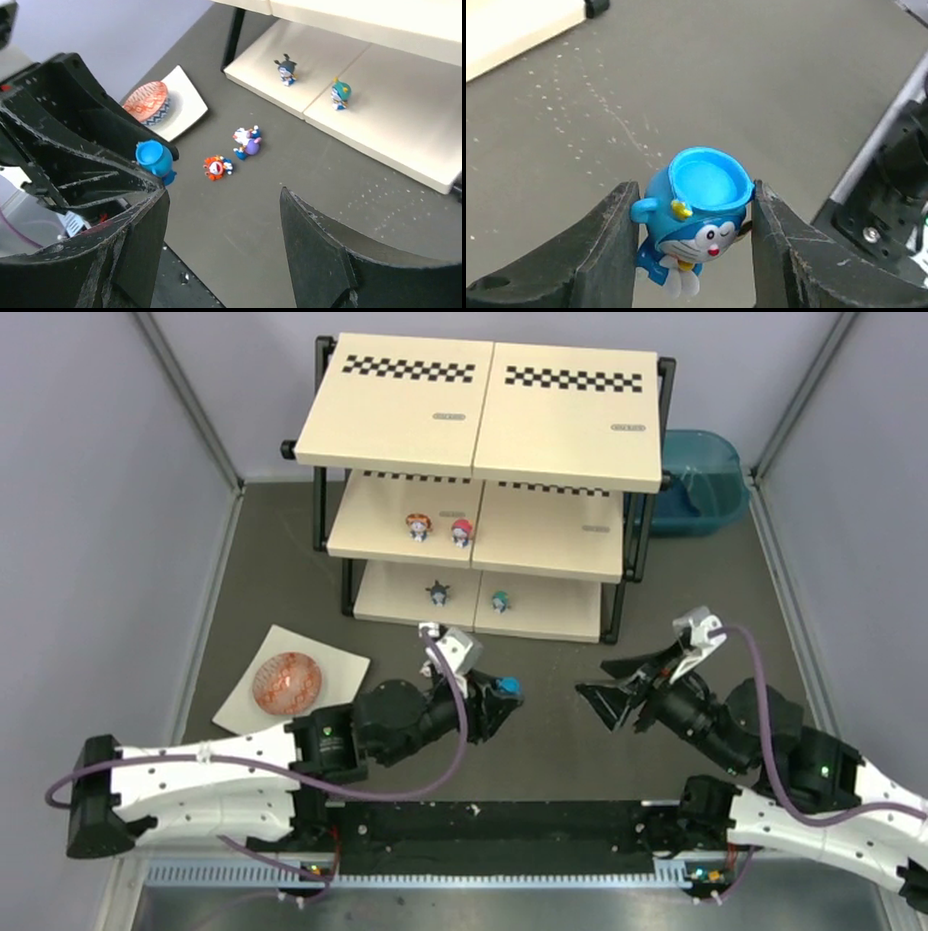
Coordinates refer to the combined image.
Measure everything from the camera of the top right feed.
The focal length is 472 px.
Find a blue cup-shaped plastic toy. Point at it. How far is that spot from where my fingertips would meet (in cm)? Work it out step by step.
Where the fingertips would meet: pixel (694, 194), depth ≈ 14.9 cm
Blue cup-shaped plastic toy: pixel (694, 220), depth ≈ 12.1 cm
Forward = object depth − fingertip depth = 12.1 − 14.9 = -2.8 cm
Right of the fingertips ≈ 0.0 cm
Down from the fingertips ≈ 0.3 cm
Total distance = √(forward² + right² + down²) = √((-2.8)² + 0.0² + 0.3²) = 2.8 cm
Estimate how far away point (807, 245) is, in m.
0.09
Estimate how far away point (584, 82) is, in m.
0.42
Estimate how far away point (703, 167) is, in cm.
13.0
